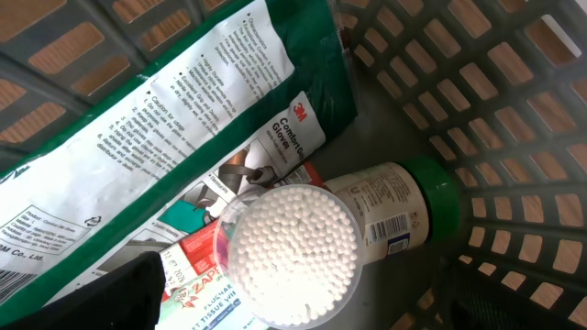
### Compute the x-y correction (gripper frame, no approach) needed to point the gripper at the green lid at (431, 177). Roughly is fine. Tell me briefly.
Move 10cm right and 3cm down.

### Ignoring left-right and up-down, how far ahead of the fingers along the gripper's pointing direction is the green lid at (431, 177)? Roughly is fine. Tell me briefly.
About 12cm along the axis.

